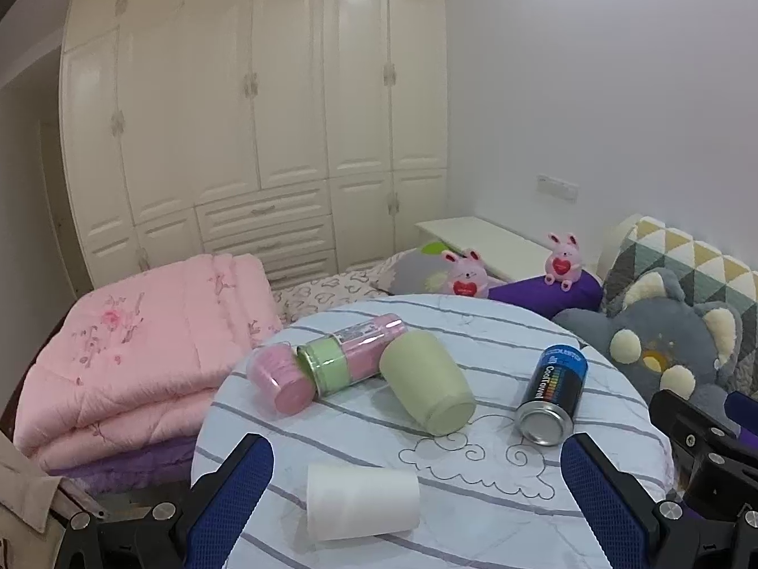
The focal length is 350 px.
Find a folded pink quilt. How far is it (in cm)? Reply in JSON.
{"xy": [139, 360], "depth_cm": 71.5}
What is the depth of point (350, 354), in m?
0.40
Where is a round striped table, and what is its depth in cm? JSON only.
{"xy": [479, 557], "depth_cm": 24.3}
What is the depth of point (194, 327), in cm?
87.5
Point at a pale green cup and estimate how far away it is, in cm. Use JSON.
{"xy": [427, 382], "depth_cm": 35.0}
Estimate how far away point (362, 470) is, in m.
0.26
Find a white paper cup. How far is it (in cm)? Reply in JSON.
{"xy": [360, 500], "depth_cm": 23.7}
